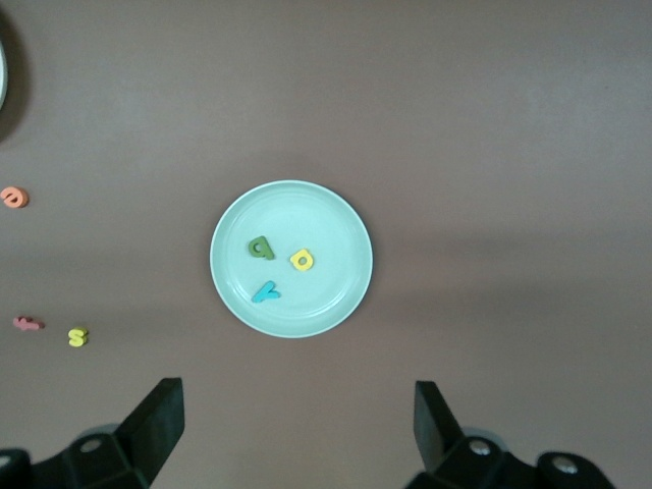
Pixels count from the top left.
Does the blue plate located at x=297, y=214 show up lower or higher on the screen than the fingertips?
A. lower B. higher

B. higher

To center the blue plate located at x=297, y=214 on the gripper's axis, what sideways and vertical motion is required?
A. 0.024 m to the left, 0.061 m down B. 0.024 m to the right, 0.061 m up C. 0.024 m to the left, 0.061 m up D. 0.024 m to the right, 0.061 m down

C. 0.024 m to the left, 0.061 m up

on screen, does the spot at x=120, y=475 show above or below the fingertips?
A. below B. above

A. below

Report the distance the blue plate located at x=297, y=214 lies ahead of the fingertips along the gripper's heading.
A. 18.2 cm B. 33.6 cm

B. 33.6 cm

